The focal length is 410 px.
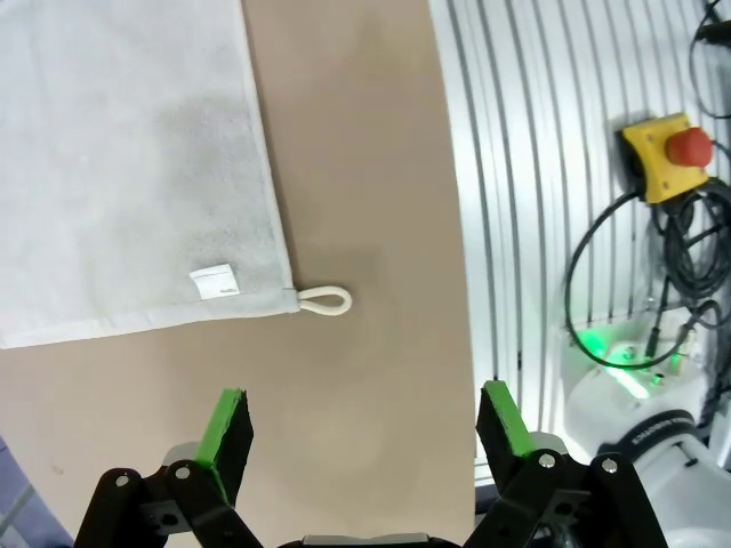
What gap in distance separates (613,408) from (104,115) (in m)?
0.551

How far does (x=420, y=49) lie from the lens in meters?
0.230

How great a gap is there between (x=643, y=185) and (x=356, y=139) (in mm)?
311

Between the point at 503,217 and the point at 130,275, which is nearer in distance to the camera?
the point at 130,275

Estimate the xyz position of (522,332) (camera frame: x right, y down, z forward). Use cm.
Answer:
(18.0, 5.7, 44.5)

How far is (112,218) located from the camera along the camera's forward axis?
0.899 ft

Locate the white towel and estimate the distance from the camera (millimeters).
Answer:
(127, 160), 259 millimeters

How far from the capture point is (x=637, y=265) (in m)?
0.414

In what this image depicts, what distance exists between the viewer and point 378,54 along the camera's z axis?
0.763 ft

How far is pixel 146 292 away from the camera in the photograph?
0.294m

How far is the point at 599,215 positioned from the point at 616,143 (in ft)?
0.270

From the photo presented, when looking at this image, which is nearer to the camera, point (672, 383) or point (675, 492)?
point (675, 492)

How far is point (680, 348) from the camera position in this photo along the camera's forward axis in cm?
37.9

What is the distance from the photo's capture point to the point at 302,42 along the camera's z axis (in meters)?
0.231

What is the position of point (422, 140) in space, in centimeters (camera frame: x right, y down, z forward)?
(3.7, -8.9, 25.0)

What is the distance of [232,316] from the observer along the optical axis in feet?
0.974

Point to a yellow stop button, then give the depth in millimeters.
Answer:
(673, 154), 301 millimeters

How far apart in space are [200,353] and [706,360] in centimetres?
63.7

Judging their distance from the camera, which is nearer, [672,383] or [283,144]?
[283,144]

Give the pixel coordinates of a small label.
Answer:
(214, 282)
